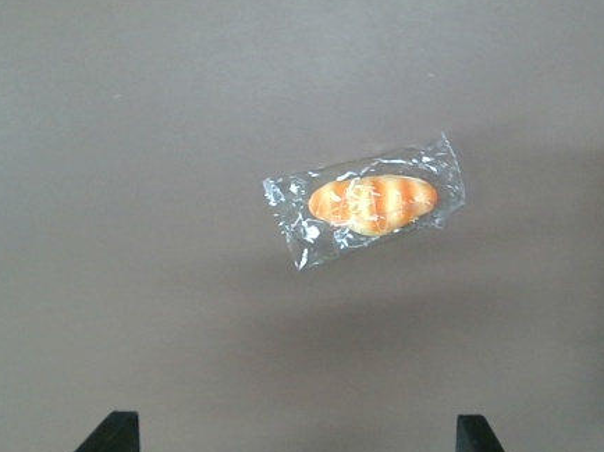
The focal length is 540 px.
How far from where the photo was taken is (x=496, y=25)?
50.2 cm

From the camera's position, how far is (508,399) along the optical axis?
58.9 centimetres

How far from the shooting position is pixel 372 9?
1.667ft

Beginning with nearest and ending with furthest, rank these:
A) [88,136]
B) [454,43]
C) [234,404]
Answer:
[454,43] → [88,136] → [234,404]

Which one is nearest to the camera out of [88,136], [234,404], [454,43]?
[454,43]

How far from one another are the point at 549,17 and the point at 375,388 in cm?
42.3

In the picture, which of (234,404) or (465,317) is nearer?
(465,317)

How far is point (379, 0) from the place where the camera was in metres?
0.506

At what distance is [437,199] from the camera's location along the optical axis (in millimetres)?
541

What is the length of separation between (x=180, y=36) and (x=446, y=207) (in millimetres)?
313

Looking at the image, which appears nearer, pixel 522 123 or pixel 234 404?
pixel 522 123

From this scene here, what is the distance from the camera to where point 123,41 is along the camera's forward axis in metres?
0.535

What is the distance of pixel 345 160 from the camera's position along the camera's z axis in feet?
1.774

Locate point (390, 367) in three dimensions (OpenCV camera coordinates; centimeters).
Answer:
(9.8, 15.7, 59.3)

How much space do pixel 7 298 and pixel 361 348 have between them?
1.286 ft

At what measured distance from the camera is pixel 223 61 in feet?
1.741

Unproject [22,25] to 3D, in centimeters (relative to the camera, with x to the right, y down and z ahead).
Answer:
(-27.2, -19.6, 54.0)

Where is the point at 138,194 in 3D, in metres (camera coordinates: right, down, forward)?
(-0.169, -0.033, 0.570)

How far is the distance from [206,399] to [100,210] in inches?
9.45

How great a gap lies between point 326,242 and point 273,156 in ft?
0.339

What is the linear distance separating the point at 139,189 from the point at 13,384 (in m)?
0.281

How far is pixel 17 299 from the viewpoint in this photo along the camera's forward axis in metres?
0.611
